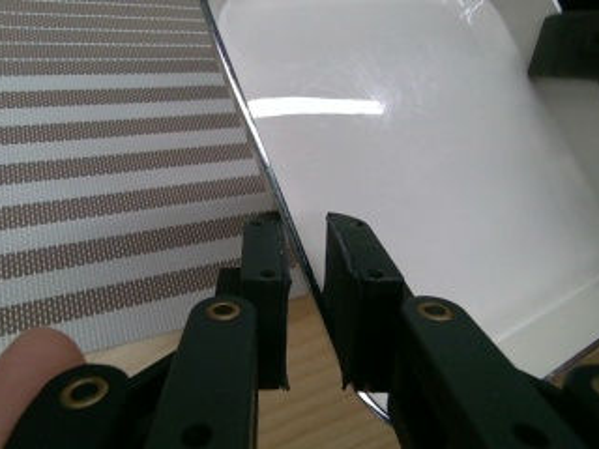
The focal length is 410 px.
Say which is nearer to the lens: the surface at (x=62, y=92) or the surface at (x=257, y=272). surface at (x=257, y=272)
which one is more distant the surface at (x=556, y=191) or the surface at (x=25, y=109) surface at (x=25, y=109)
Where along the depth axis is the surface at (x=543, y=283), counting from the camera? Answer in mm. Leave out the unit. 147
